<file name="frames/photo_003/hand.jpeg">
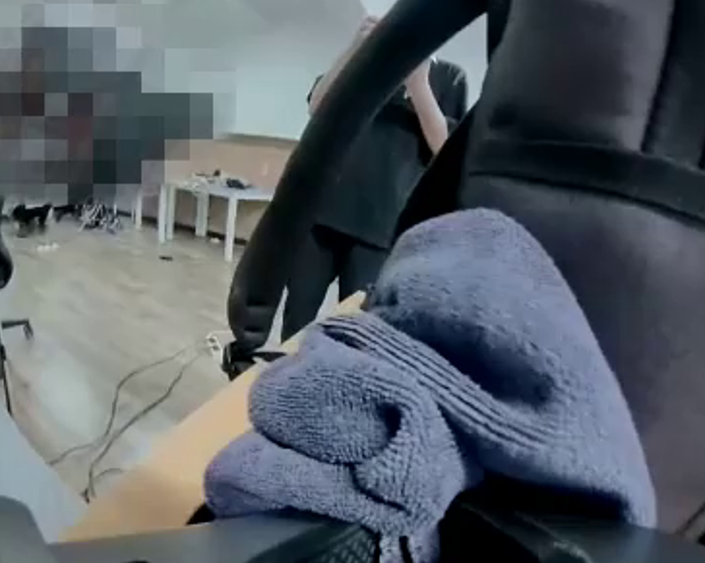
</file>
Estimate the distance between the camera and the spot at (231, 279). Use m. 2.7 m
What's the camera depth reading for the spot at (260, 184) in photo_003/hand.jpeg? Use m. 3.7 m
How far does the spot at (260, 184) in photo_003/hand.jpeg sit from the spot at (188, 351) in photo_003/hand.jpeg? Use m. 2.7 m
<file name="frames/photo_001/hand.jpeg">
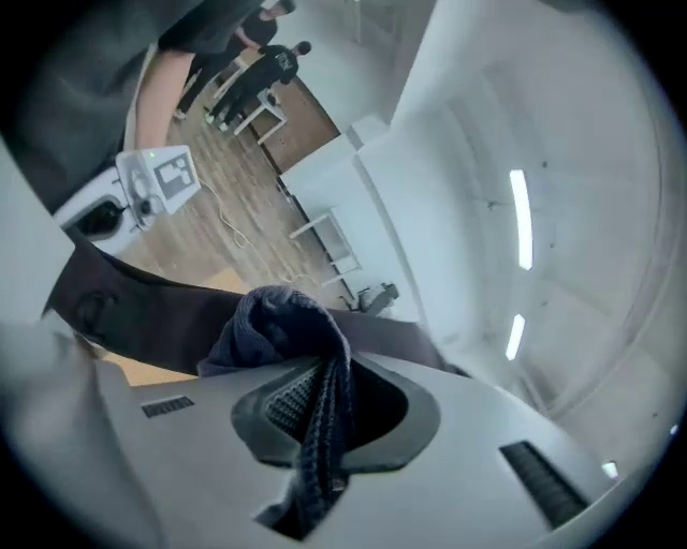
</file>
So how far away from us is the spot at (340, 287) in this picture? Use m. 3.4 m
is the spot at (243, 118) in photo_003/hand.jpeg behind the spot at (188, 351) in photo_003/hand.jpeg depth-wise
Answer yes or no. yes
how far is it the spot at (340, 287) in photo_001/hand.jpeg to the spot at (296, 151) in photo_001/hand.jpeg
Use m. 2.8 m
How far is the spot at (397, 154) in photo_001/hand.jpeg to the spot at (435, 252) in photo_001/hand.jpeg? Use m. 2.0 m
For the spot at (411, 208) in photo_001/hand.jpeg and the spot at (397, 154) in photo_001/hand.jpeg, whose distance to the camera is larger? the spot at (411, 208) in photo_001/hand.jpeg
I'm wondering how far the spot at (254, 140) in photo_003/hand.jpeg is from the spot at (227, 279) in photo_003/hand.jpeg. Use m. 1.9 m
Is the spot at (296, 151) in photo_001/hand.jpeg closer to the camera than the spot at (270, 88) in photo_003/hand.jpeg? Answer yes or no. yes
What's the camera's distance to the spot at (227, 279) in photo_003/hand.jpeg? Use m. 2.7 m
